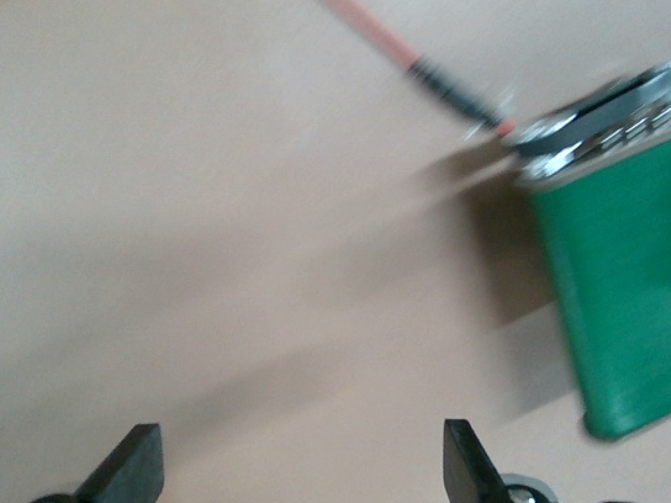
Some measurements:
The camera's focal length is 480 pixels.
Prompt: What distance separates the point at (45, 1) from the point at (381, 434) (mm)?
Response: 299

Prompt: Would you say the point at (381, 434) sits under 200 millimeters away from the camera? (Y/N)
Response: N

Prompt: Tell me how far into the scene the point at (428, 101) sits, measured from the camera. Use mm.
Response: 264

